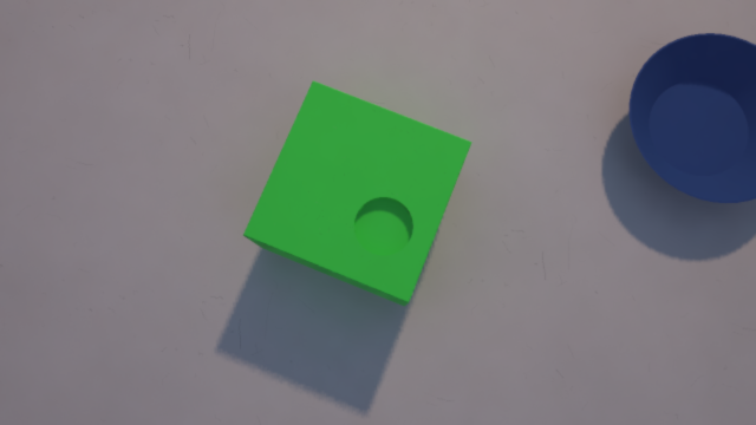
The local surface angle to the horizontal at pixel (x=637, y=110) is 48 deg.
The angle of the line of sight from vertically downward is 10 deg.
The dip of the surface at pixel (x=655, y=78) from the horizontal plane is 47 deg.
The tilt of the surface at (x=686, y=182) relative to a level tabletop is 47 deg.
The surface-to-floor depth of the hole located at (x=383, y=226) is 0.5 centimeters.
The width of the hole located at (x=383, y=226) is 2.8 centimeters.
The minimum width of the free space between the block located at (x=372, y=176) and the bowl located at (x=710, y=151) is 8.8 centimeters.
